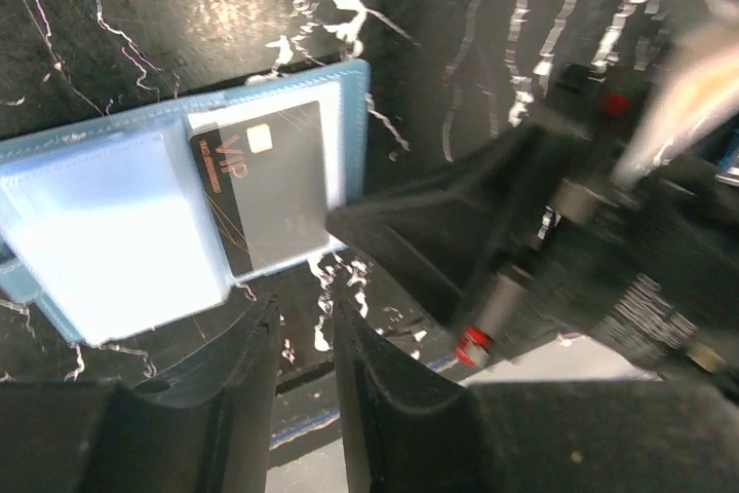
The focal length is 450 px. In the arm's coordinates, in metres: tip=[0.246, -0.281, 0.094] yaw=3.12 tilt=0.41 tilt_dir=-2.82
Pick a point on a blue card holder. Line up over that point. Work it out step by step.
Blue card holder: at (80, 197)
Spot straight below the gripper: (248, 198)
Error right in the image ≈ -0.062 m
Error up in the image ≈ 0.020 m
Image right, in the arm's axes = (cos(yaw), sin(yaw)) = (cos(3.12), sin(3.12)) = (-1.000, 0.022)
Image up, in the arm's axes = (-sin(yaw), cos(yaw)) = (-0.022, -1.000)
Move = error right × image right + error up × image up = -0.062 × (-1.000, 0.022) + 0.020 × (-0.022, -1.000) = (0.062, -0.021) m
Target = tip + move = (0.246, -0.281) + (0.062, -0.021) = (0.308, -0.302) m
Distance to move = √(0.062² + (-0.021)²) = 0.065 m
Already lined up (within 0.02 m)? 0.065 ≥ 0.02, so no
